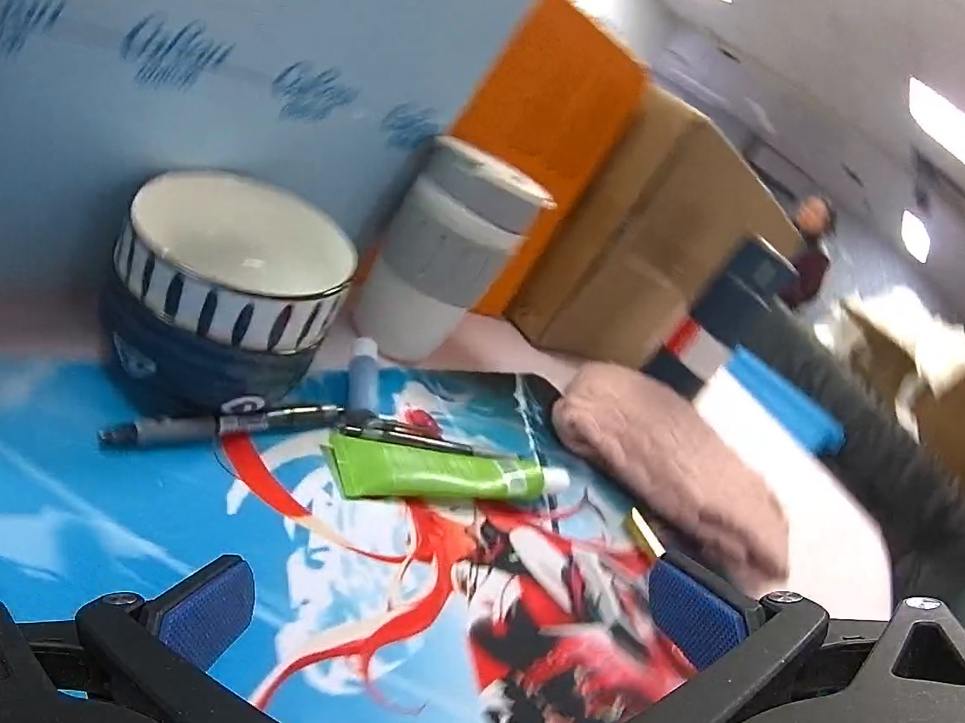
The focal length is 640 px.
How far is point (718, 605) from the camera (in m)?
0.110
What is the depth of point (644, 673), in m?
0.310
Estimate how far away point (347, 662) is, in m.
0.221
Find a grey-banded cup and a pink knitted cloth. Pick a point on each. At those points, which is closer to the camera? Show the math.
Grey-banded cup: pixel (442, 263), depth: about 38.7 cm
Pink knitted cloth: pixel (672, 475), depth: about 45.2 cm
Depths: 38.7 < 45.2
Closer to the camera: grey-banded cup
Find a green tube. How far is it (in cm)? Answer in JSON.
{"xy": [436, 470], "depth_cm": 33.2}
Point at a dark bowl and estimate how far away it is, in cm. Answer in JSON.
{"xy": [183, 355], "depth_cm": 23.9}
